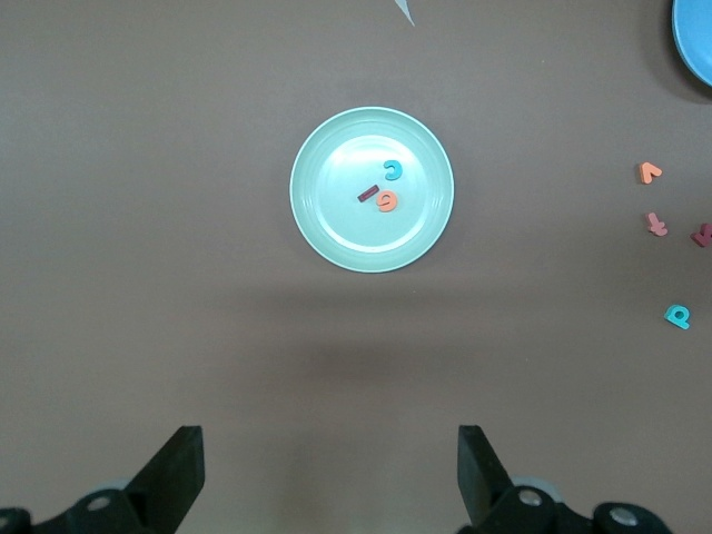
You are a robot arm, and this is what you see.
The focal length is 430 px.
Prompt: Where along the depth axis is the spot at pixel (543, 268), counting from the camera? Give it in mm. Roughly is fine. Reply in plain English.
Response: Approximately 554 millimetres.

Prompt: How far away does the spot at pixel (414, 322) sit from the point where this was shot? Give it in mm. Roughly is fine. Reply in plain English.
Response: Close to 571 millimetres.

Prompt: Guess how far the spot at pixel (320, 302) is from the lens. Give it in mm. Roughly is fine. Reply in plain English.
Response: About 570 millimetres.

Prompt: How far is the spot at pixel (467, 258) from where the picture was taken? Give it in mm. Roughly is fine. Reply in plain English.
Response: Around 555 millimetres.

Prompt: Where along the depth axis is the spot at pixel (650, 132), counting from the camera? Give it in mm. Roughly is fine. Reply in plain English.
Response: It's about 520 millimetres away.

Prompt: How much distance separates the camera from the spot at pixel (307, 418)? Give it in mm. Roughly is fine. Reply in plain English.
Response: Roughly 599 millimetres.

